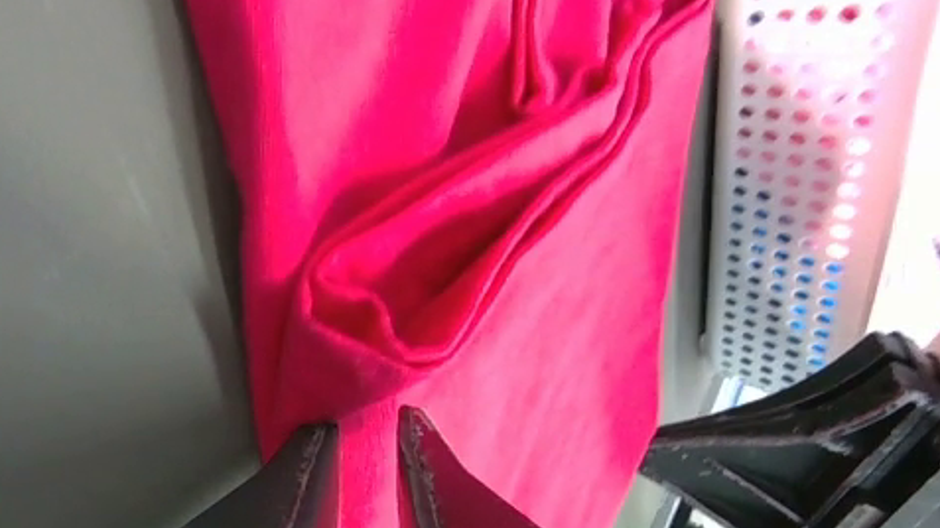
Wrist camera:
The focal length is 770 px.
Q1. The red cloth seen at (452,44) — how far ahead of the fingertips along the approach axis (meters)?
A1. 0.052 m forward.

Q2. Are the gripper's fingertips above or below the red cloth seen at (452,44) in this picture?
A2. The gripper's fingertips appear below the red cloth seen at (452,44) in the picture.

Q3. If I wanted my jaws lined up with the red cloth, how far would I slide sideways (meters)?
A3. Just about 0.016 m right.

